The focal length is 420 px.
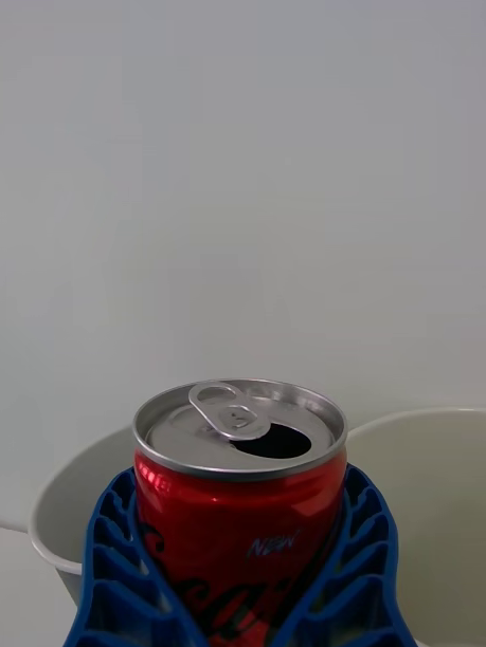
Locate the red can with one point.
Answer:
(238, 485)

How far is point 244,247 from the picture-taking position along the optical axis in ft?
1.127

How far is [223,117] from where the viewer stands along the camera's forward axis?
32.1 cm

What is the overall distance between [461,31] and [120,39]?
0.822ft

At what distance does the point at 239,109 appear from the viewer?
315 mm

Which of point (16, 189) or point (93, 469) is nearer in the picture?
point (93, 469)

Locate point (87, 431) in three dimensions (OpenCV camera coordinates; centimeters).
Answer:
(-18.9, 13.2, 50.0)

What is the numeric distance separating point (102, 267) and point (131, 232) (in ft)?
0.177

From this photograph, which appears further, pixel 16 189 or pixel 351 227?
pixel 16 189

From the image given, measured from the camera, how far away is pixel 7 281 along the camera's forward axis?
465 millimetres

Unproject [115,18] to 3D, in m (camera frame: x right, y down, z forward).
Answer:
(-0.101, -0.244, 0.330)

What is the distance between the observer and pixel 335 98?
288 mm

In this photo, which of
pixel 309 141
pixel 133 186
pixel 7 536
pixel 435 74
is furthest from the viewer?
pixel 7 536

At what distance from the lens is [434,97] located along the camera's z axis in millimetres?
264

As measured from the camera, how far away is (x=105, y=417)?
47.8cm

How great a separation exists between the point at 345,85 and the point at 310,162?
0.054 metres

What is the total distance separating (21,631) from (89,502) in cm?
26.7

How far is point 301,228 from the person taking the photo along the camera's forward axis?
1.052ft
